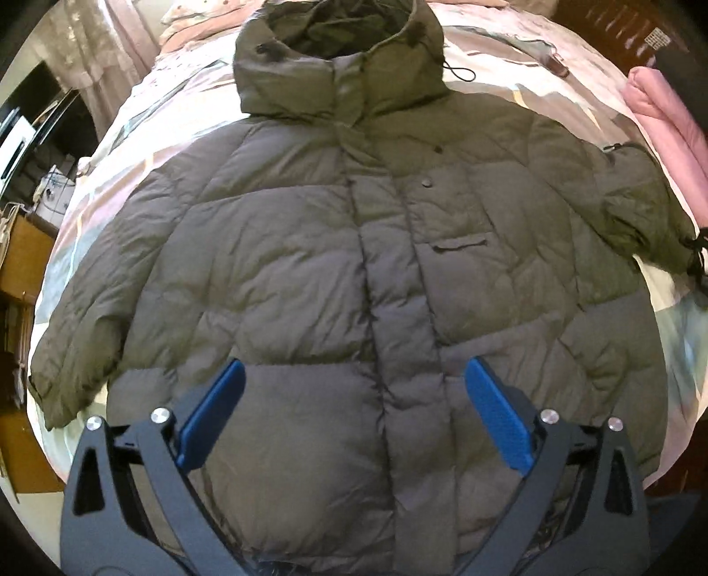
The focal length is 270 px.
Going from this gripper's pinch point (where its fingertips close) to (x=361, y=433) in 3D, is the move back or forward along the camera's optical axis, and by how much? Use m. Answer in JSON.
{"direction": "forward", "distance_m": 0.042}

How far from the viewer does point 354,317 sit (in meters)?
0.214

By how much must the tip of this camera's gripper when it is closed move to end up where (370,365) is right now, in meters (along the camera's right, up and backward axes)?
(0.012, -0.027, -0.069)

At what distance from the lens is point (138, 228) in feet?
0.832

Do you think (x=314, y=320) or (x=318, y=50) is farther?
(x=318, y=50)

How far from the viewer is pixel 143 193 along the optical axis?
27.4 cm

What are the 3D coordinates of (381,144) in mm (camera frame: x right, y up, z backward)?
(30, 157, -278)

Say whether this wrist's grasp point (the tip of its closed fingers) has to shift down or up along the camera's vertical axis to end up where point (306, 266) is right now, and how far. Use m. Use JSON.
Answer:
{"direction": "up", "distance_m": 0.050}

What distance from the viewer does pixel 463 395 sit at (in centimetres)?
18.0

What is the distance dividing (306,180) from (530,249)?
0.235 metres

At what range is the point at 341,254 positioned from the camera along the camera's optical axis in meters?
0.237

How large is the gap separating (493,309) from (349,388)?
13.4 cm

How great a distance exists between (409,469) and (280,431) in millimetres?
98

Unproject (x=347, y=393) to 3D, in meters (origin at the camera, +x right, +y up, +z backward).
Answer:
(-0.005, -0.081, -0.188)

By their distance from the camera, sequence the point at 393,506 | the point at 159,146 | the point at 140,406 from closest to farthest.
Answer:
the point at 393,506
the point at 140,406
the point at 159,146

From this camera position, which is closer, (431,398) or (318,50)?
(431,398)

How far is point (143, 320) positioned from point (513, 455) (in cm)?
31.7

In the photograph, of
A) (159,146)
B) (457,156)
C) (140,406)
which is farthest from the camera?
(159,146)

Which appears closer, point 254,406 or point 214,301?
point 254,406

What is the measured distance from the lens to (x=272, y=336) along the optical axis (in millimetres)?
210

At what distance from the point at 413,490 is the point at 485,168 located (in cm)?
31.3

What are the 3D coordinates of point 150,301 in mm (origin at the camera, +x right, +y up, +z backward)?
(-216, -19, -227)

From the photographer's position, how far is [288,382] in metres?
0.194

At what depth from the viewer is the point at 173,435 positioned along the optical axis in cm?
6.2

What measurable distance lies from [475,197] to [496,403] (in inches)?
8.68

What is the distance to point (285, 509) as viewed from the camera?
0.141m

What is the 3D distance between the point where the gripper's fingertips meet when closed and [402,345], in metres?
0.082
